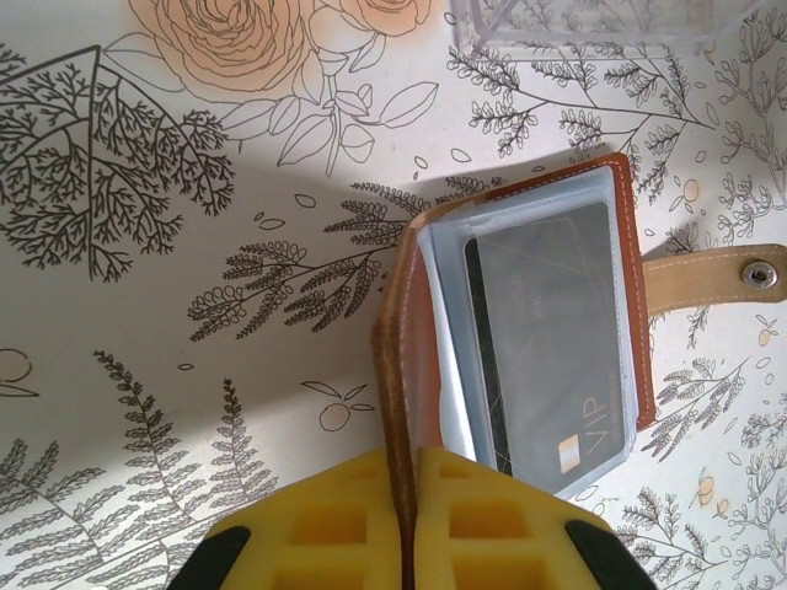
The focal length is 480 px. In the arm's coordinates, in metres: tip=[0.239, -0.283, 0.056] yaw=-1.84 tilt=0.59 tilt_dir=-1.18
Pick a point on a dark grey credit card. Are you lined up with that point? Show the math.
Dark grey credit card: at (553, 332)
Where the gripper would land: (335, 408)
Gap right in the picture ≈ 0.060 m
Gap up in the picture ≈ 0.018 m
Picture right, in the arm's axes = (cos(yaw), sin(yaw)) = (cos(-1.84), sin(-1.84)) = (-0.266, -0.964)
Picture up, in the arm's axes = (-sin(yaw), cos(yaw)) = (0.964, -0.266)
Move = gap right × picture right + gap up × picture up = 0.060 × (-0.266, -0.964) + 0.018 × (0.964, -0.266) = (0.001, -0.063) m
New position = tip + move = (0.239, -0.283) + (0.001, -0.063) = (0.240, -0.346) m
Distance to move = √(0.001² + (-0.063)²) = 0.063 m
Lined up (within 0.02 m)? 0.063 ≥ 0.02, so no
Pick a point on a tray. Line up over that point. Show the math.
Tray: at (603, 20)
Where the gripper would land: (335, 408)
Gap right in the picture ≈ 0.093 m
Gap up in the picture ≈ 0.115 m
Picture right, in the arm's axes = (cos(yaw), sin(yaw)) = (cos(-1.84), sin(-1.84)) = (-0.266, -0.964)
Picture up, in the arm's axes = (-sin(yaw), cos(yaw)) = (0.964, -0.266)
Move = gap right × picture right + gap up × picture up = 0.093 × (-0.266, -0.964) + 0.115 × (0.964, -0.266) = (0.086, -0.120) m
New position = tip + move = (0.239, -0.283) + (0.086, -0.120) = (0.325, -0.403) m
Distance to move = √(0.086² + (-0.120)²) = 0.148 m
Lined up before moving (within 0.02 m)? 0.148 ≥ 0.02, so no
